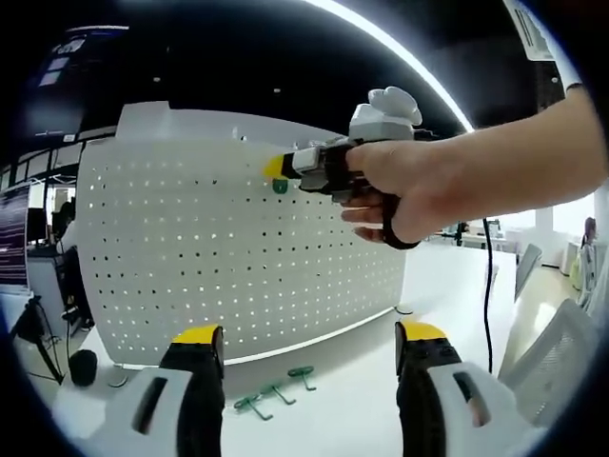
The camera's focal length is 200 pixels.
Q1. Give me the range from the camera to point (223, 180).
A1. approx. 26.5 centimetres

Q2. Depth estimate for point (390, 216), please.
A2. approx. 16.6 centimetres

Q3. distance from point (223, 180) to point (390, 216)?
A3. approx. 22.6 centimetres

Q4. How far does the camera sit from point (349, 349)?
A4. approx. 34.5 centimetres

Q5. Check whether point (291, 140) lies at a greater depth than point (428, 154). (yes/no)
A5. yes

Q6. How far is point (332, 205) from me, looking through this camera?
A6. approx. 36.7 centimetres

Q7. I'd like the distance from the camera to point (421, 310).
A7. approx. 47.7 centimetres

